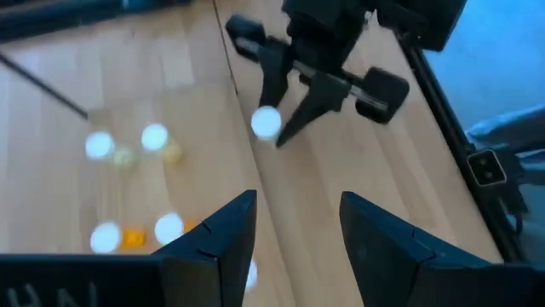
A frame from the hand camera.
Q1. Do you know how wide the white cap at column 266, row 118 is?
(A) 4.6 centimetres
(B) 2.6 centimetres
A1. (B)

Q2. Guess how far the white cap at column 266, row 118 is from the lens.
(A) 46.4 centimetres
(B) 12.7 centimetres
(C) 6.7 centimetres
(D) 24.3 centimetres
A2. (D)

